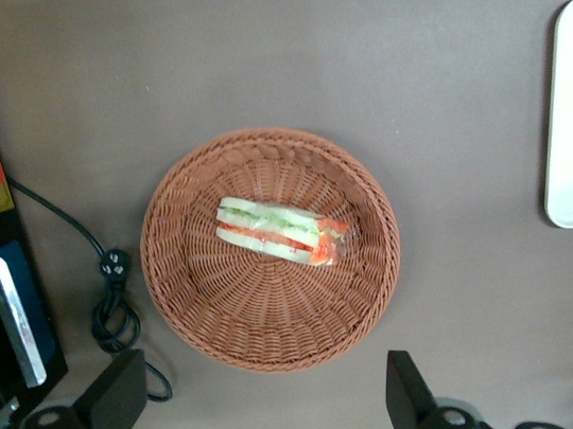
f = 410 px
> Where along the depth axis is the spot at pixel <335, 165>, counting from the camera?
~442 mm.
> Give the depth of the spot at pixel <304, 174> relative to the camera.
~486 mm.
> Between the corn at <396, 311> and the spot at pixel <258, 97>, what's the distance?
Not in view.
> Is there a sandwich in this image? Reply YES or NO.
YES.
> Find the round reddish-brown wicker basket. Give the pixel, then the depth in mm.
<265, 346>, 522 mm
